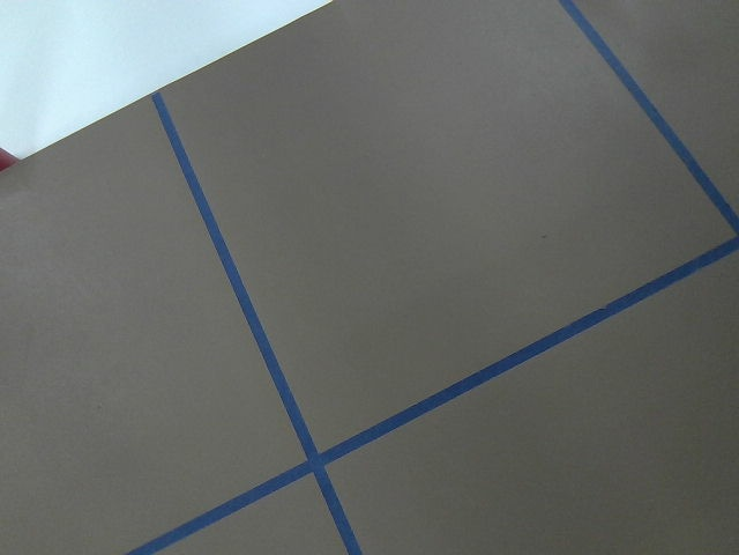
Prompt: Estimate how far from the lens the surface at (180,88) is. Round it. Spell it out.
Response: twenty-one inches

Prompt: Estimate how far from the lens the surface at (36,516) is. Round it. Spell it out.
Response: eighteen inches

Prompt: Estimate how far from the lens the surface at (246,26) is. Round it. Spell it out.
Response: twenty-two inches

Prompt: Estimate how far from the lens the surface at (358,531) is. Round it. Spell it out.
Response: seventeen inches

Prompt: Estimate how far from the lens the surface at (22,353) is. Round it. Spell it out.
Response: nineteen inches

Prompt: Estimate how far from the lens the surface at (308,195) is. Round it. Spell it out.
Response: twenty inches

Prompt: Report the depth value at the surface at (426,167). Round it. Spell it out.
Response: nineteen inches

